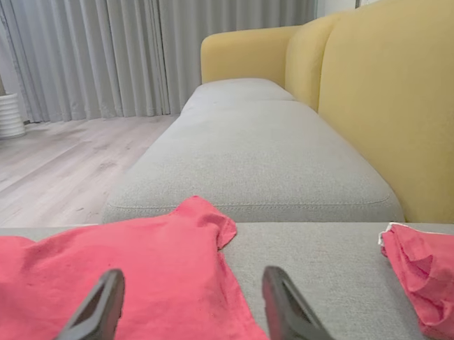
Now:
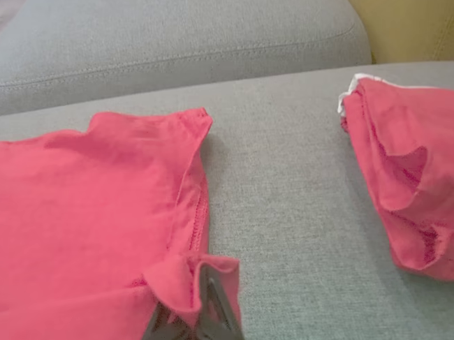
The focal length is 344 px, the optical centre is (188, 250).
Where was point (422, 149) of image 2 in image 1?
[431, 256]
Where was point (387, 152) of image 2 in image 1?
[410, 259]
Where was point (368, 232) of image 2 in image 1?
[402, 315]
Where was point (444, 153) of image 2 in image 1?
[444, 259]
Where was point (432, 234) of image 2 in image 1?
[442, 307]
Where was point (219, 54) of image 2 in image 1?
[286, 205]
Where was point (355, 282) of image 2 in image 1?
out of view
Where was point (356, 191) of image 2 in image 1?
[393, 291]
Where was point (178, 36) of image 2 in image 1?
[256, 191]
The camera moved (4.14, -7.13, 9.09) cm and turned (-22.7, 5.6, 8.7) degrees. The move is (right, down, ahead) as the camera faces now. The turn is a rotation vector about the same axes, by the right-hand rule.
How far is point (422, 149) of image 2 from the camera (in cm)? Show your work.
In image 1: (431, 256)
Lens distortion: small
Corrected for the turn = (431, 256) rotated by (22.7, -5.6, -8.7) degrees = (391, 81)
Disparity in y = 81 − 149 = -68 px
Pixels from centre = 81 − 250 = -169 px
Depth = (focal length × move down − pixels from centre × move ahead) / disparity = (344 × (-7.13) − (-169) × 9.09) / (-68) = (-2452.72 − (-1536.21)) / (-68) = -916.51 / (-68) = 13.5 cm
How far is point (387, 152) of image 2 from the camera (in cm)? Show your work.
In image 1: (410, 259)
Lens distortion: small
Corrected for the turn = (410, 259) rotated by (22.7, -5.6, -8.7) degrees = (370, 87)
Disparity in y = 87 − 152 = -65 px
Pixels from centre = 87 − 250 = -163 px
Depth = (focal length × move down − pixels from centre × move ahead) / disparity = (344 × (-7.13) − (-163) × 9.09) / (-65) = (-2452.72 − (-1481.67)) / (-65) = -971.05 / (-65) = 14.9 cm
